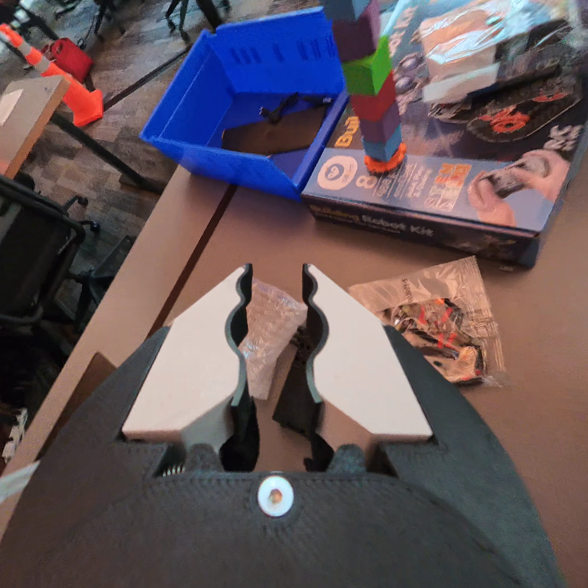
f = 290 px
Input: how much behind point column 448, row 268 is point column 96, row 233
Roughly is fine.
Output: 166 cm
Input: At what distance from the camera does point column 419, row 379 appear? Roughly is fine.
Output: 8 cm
Input: Estimate depth: point column 297, row 313. Roughly is fine.
Output: 32 cm
Input: how far past point column 547, row 513 is point column 287, row 359, depth-wise
Roughly is fine.
Output: 12 cm
Input: Measure how far point column 297, row 313 and point column 419, row 379 are from each other. Roughly is fine.
Output: 24 cm
Input: Is point column 314, row 563 less than 6 cm from the camera?
Output: yes
Input: Can you estimate how far point column 448, row 268 is from point column 96, row 233? Roughly is fine.
Output: 232 cm
Input: Please determine how far apart point column 287, row 359 and point column 314, row 563 are. Roughly is fine.
Output: 30 cm
